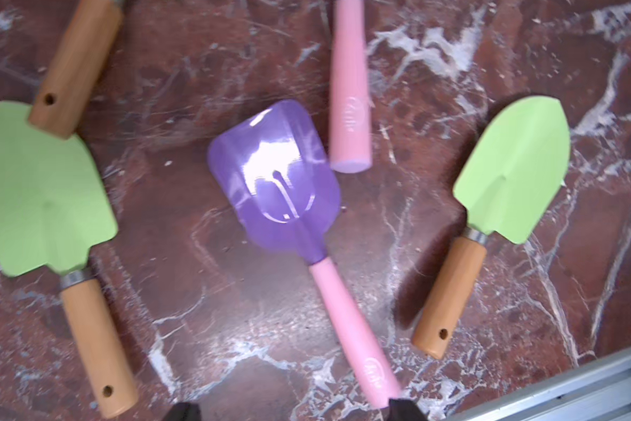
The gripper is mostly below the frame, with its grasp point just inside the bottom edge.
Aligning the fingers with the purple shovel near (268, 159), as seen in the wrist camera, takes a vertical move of fifteen millimetres up.
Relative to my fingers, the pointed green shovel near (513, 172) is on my right.
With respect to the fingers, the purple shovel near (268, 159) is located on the left.
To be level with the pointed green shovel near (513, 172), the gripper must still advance one hundred eighty-eight millimetres.
